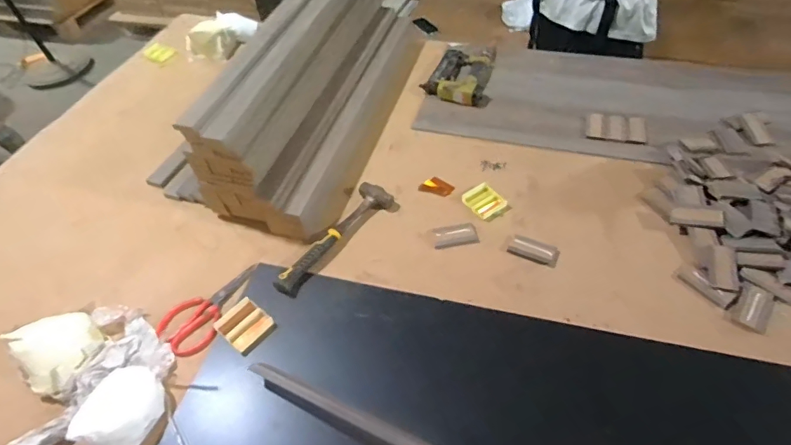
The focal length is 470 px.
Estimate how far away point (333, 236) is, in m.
0.834
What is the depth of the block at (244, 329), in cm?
76.6
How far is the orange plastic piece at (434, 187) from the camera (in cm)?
94.8
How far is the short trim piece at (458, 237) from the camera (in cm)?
85.1
